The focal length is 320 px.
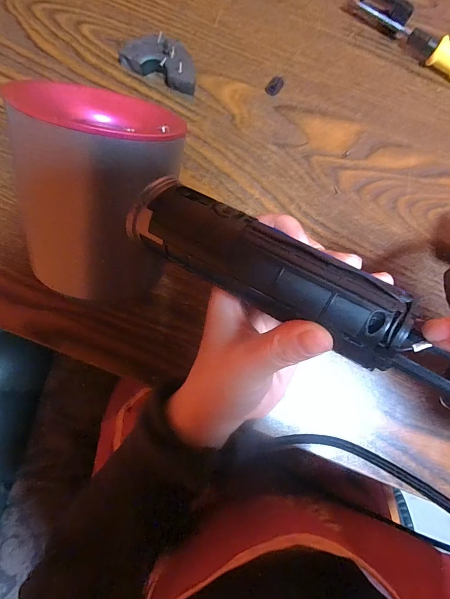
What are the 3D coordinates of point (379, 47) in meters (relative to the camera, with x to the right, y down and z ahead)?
(0.132, -0.215, 0.276)

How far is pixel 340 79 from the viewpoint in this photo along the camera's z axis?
10.60 inches

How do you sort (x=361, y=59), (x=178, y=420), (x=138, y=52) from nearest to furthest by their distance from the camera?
(x=178, y=420) → (x=138, y=52) → (x=361, y=59)

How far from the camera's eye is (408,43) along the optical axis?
27.4 centimetres

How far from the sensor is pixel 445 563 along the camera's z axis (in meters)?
0.21

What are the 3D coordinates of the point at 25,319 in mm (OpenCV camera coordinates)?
(-145, 15, 235)

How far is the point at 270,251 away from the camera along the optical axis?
13.5cm

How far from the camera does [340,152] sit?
26.3 cm

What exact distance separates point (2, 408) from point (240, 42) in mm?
508

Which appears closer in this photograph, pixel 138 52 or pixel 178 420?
pixel 178 420

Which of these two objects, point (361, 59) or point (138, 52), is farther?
point (361, 59)

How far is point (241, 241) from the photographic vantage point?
0.14 metres

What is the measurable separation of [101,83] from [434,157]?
0.912ft

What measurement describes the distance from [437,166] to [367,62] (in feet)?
0.34

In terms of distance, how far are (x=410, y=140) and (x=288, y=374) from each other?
225 millimetres

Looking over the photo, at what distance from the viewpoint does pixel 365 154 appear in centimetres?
26.5

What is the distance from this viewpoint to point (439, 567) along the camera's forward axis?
0.20 m

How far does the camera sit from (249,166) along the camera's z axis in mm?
259

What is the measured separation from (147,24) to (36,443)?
1.639 feet

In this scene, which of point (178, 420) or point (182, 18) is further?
point (182, 18)

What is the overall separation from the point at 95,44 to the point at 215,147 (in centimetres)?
12.7

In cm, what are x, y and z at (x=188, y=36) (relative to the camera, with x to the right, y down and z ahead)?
(-3.0, -21.5, 26.5)

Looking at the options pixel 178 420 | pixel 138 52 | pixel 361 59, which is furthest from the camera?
pixel 361 59
